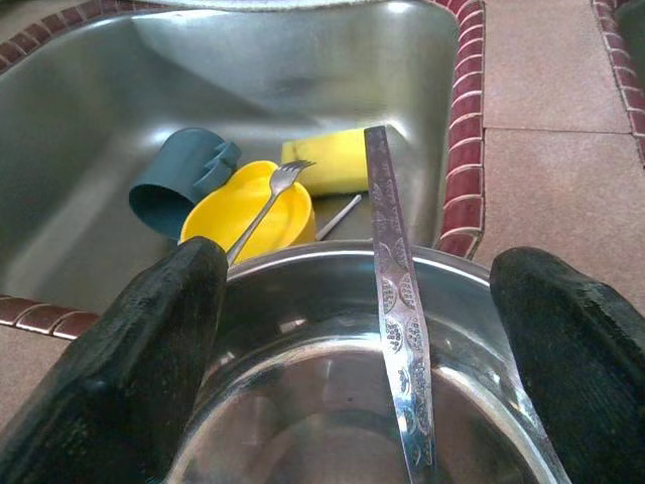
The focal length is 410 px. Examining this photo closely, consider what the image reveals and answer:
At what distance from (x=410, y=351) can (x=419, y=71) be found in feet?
0.97

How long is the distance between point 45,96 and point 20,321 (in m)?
0.32

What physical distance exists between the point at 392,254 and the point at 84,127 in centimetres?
43.5

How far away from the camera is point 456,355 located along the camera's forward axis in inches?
4.97

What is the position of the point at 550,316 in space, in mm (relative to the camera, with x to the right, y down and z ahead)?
(44, 15, 78)

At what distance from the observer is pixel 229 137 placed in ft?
1.53

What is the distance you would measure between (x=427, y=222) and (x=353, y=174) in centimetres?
9.3

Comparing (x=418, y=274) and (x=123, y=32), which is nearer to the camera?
(x=418, y=274)

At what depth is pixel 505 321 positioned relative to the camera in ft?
0.32

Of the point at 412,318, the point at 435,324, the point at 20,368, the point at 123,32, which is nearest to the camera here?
the point at 412,318

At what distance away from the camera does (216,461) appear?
0.13 metres

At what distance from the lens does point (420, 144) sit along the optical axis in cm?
37.4

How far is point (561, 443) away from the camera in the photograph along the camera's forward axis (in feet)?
0.24

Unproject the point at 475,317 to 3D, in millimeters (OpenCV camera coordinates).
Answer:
(46, 24, 119)

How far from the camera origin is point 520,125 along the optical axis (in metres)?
0.20

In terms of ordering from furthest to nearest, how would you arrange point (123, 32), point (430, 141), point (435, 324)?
point (123, 32)
point (430, 141)
point (435, 324)

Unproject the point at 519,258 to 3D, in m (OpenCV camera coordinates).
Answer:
(0.046, 0.005, 0.093)

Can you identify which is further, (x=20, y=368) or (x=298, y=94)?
(x=298, y=94)

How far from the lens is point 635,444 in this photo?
5.8 cm

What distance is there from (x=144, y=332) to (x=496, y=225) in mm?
141

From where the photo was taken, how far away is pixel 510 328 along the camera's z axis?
0.306ft

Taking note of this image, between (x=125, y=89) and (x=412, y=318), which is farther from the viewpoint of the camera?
(x=125, y=89)

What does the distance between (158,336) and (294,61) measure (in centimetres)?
37.5
